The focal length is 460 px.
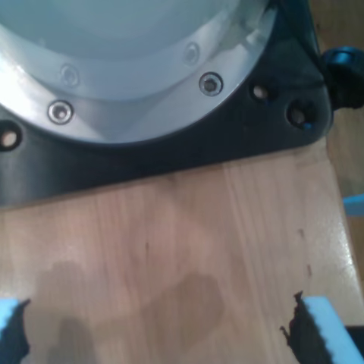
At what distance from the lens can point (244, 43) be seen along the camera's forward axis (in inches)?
5.02

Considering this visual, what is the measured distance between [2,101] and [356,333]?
0.13m

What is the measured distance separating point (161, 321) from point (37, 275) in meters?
0.05

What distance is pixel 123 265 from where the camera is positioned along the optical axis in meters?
0.17

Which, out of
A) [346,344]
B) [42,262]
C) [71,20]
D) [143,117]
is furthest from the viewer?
[42,262]

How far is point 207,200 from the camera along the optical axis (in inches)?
6.91

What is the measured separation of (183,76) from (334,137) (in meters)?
0.92

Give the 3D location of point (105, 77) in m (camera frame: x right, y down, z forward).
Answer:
(-0.018, -0.025, 0.110)

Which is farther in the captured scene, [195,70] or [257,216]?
[257,216]

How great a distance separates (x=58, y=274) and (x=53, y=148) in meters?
0.05

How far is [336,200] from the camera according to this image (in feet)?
0.59

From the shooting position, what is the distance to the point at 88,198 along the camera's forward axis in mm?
172

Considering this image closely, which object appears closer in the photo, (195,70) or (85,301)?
(195,70)

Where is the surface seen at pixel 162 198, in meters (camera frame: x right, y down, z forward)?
(-0.007, 0.006, 0.174)

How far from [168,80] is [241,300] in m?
0.09

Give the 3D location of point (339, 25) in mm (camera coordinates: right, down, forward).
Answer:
(340, -335, 1017)

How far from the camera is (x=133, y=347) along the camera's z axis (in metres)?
0.17

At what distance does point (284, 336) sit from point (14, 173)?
0.380ft

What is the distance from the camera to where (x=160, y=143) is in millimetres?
159

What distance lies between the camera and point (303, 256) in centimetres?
17.7

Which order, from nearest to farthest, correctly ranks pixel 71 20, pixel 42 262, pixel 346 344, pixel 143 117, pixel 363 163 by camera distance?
pixel 71 20, pixel 346 344, pixel 143 117, pixel 42 262, pixel 363 163

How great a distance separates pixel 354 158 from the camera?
0.98m
